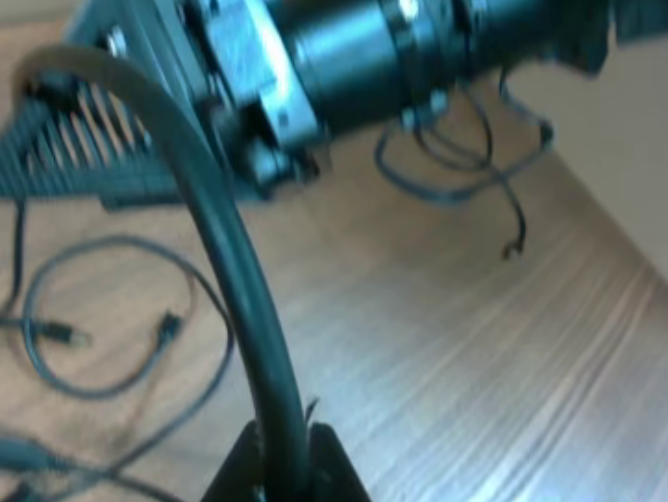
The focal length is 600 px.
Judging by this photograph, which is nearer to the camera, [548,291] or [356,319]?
[356,319]

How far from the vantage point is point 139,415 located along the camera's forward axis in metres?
0.442

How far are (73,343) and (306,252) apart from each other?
0.238m

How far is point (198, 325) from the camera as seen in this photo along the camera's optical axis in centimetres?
50.1

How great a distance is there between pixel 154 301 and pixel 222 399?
98 mm

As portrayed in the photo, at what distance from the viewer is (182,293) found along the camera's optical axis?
50.7 cm

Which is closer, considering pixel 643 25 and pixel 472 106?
pixel 643 25

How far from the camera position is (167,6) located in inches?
6.34

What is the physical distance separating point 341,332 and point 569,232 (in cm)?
42.3

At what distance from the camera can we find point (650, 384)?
2.510 ft

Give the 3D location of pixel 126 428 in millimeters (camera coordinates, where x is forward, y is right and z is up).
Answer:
(433, -153, -130)

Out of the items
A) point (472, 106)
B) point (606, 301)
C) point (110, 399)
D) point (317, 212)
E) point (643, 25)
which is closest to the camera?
point (643, 25)

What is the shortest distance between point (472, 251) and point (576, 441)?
232 mm

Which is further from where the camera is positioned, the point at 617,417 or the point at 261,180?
the point at 617,417

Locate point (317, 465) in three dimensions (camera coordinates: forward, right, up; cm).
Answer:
(7.7, -0.2, -2.7)

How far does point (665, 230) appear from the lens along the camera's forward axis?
87.7 centimetres

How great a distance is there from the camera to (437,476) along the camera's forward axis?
0.548 metres

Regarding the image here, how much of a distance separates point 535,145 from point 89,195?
831 millimetres

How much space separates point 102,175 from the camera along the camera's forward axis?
6.84 inches

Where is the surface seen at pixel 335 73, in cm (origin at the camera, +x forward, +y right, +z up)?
(18.8, 0.0, 5.6)

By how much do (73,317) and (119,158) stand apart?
1.042ft

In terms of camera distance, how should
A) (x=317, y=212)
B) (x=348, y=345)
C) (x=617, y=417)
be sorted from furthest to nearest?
(x=617, y=417) > (x=317, y=212) > (x=348, y=345)

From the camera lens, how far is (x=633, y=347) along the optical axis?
2.572ft
